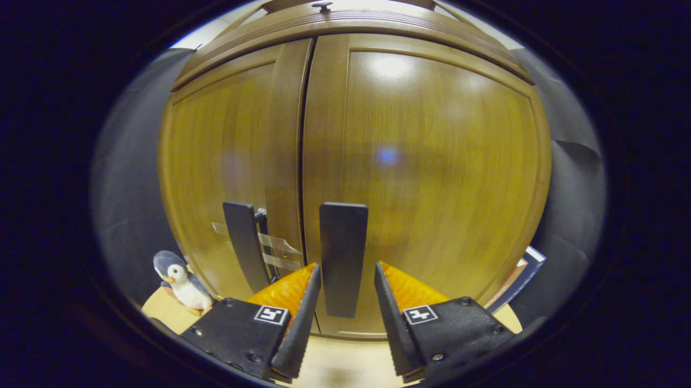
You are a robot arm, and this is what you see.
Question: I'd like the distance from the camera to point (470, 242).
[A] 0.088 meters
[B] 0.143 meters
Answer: [B]

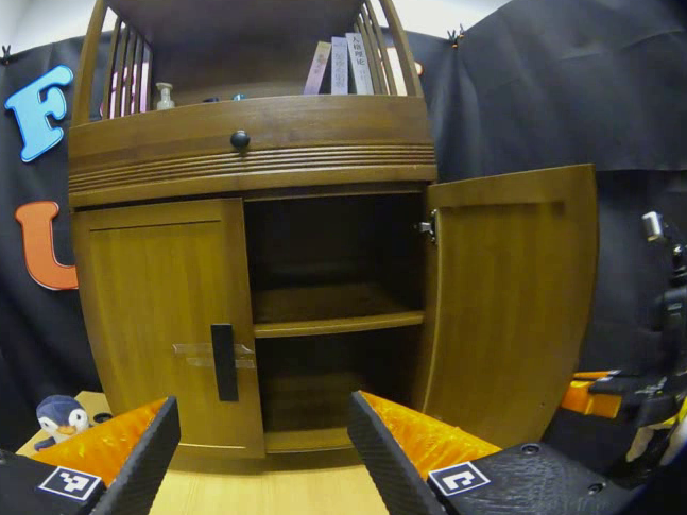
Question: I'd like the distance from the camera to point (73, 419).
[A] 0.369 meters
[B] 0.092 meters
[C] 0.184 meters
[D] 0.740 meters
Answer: [A]

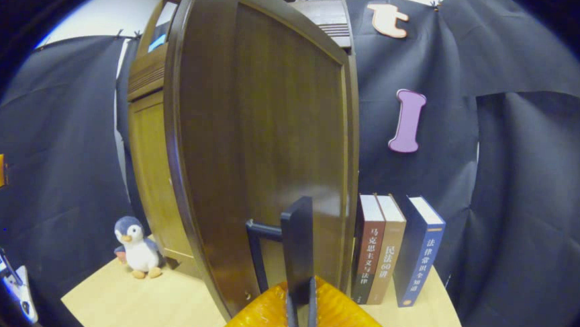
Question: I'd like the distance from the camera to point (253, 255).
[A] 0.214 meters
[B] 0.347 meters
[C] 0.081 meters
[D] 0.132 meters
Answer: [D]

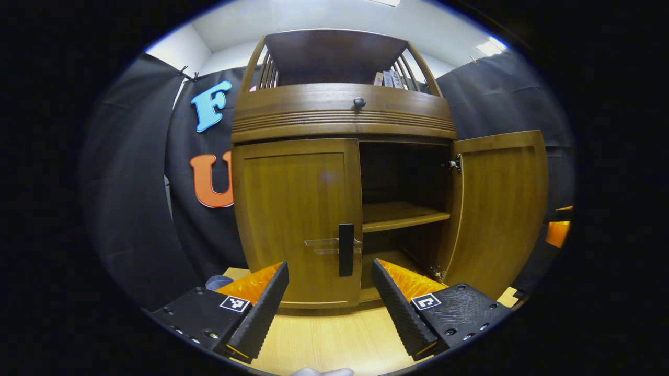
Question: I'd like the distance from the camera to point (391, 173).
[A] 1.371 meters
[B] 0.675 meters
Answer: [B]

